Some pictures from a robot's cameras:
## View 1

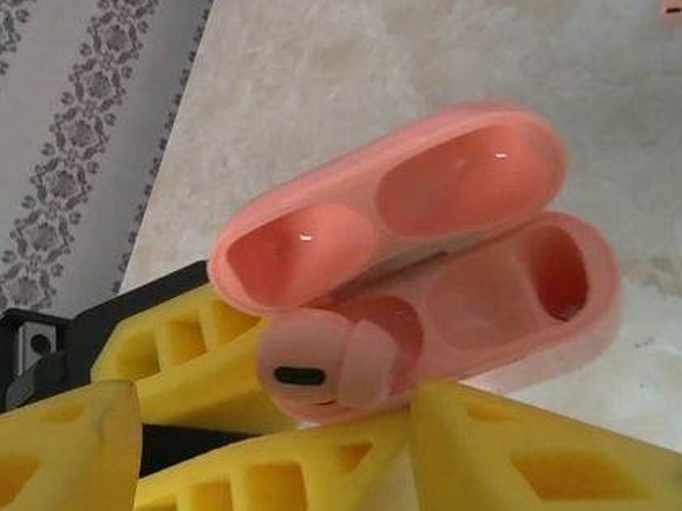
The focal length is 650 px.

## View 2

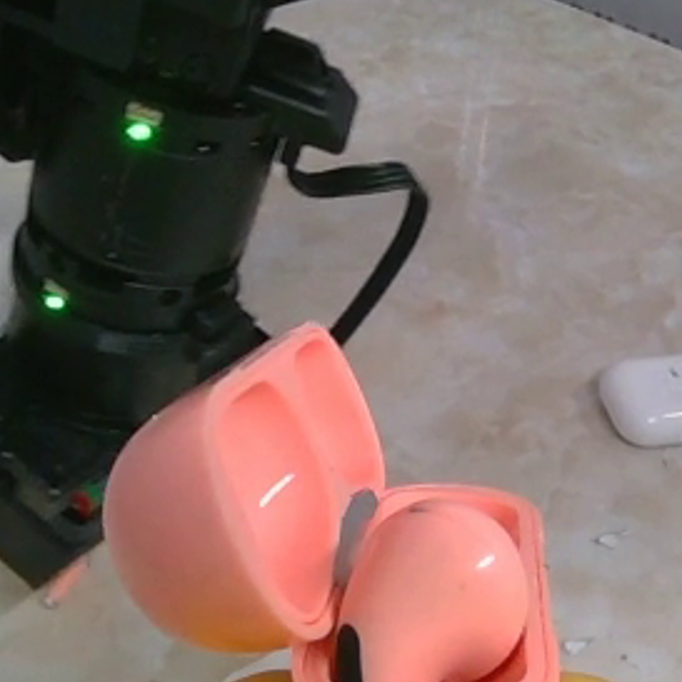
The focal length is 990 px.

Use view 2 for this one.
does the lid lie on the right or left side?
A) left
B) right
A
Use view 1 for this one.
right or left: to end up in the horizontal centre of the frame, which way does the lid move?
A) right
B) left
B
